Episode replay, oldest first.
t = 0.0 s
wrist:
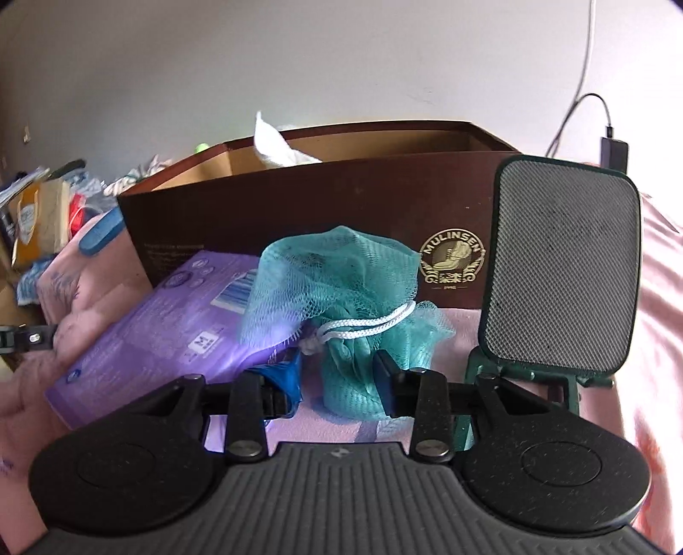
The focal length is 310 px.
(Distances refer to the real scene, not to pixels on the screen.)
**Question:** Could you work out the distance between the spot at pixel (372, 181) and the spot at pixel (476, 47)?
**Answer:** ~52.1 cm.

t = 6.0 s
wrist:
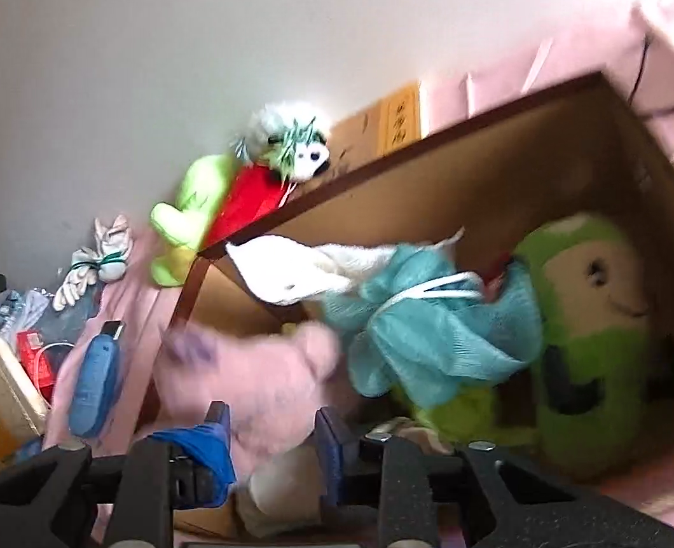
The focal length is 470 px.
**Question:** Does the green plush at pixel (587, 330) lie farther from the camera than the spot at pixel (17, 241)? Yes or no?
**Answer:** No.

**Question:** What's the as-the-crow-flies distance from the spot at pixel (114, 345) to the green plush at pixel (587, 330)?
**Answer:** ~60.7 cm.

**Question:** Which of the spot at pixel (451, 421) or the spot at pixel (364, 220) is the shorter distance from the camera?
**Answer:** The spot at pixel (451, 421).

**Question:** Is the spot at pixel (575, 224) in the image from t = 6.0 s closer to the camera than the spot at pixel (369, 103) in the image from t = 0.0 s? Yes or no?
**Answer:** Yes.

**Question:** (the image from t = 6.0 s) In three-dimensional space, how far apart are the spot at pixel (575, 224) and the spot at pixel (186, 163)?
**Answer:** ~60.2 cm.

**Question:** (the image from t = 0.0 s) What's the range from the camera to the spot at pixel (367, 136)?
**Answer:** ~32.9 cm.

